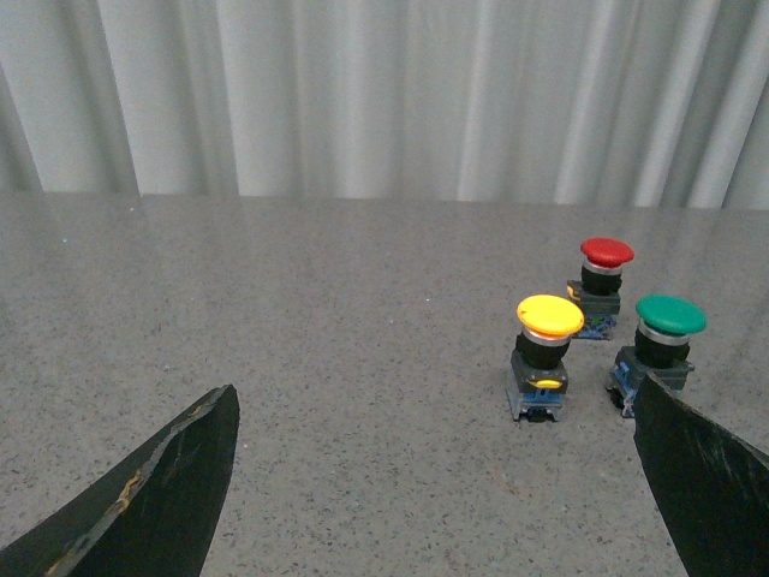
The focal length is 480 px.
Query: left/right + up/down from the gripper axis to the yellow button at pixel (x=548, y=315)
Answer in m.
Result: The in-plane displacement from the gripper axis to the yellow button at pixel (x=548, y=315) amounts to 0.087 m right and 0.080 m down.
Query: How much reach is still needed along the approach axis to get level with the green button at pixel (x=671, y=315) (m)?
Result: Still 0.155 m.
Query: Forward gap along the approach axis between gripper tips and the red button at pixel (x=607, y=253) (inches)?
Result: 9.5 in from the fingertips.
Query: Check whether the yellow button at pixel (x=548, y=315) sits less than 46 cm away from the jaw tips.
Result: Yes
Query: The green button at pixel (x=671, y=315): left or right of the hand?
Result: Easy: right.
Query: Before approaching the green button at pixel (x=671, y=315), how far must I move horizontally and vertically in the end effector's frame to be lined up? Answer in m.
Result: The alignment correction needed for the green button at pixel (x=671, y=315) in the gripper's own frame is 0.157 m right and 0.078 m down.
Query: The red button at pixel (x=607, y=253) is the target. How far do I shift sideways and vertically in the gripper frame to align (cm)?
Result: To center the red button at pixel (x=607, y=253) on the tool axis, the gripper moves 15.6 cm right and 7.9 cm down.
